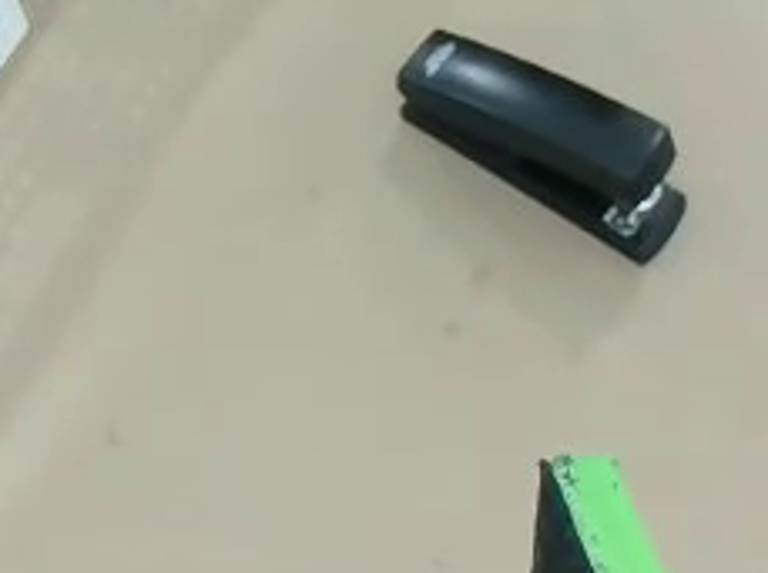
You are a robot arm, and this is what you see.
Measuring x from the photo's centre, increasing to the left, is the black stapler's horizontal error positive or negative?

negative

Is the strip of image to the left of the black stapler wider than the strip to its right?

yes

